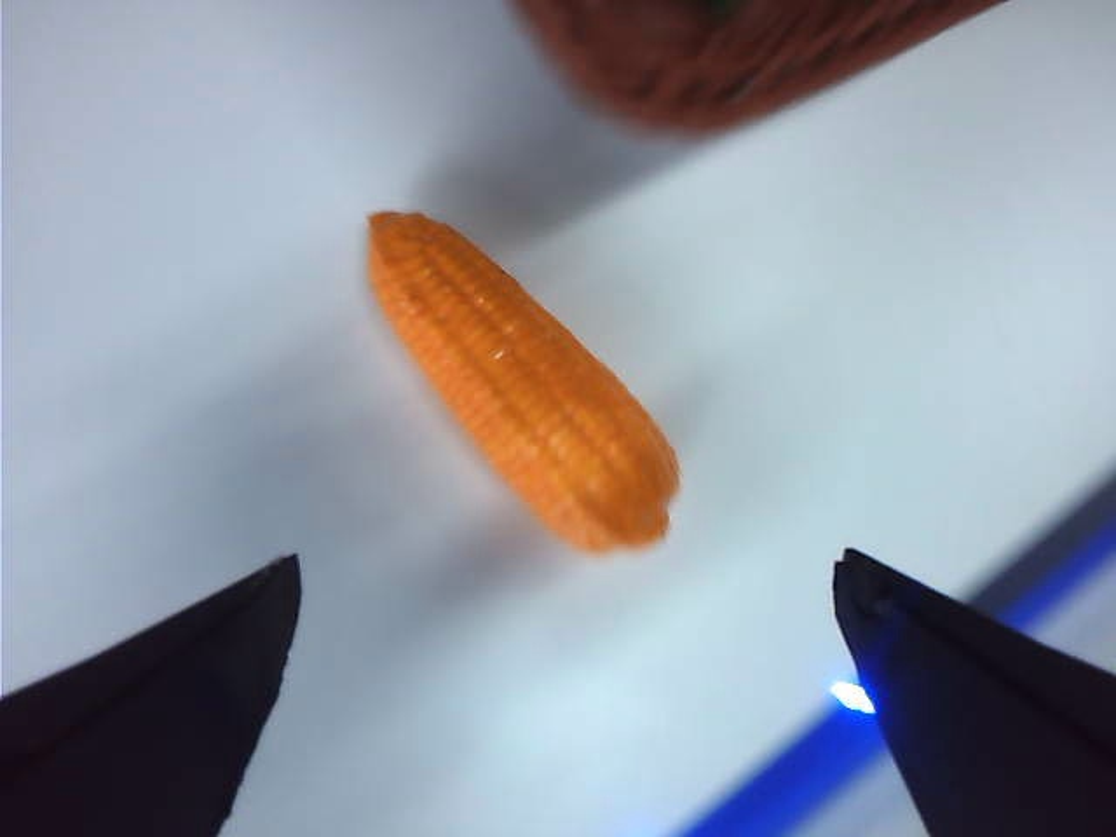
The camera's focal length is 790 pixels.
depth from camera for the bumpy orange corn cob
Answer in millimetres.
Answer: Approximately 220 mm.
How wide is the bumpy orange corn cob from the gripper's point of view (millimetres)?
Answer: Around 42 mm across.
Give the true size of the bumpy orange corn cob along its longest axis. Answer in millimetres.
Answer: Roughly 135 mm.
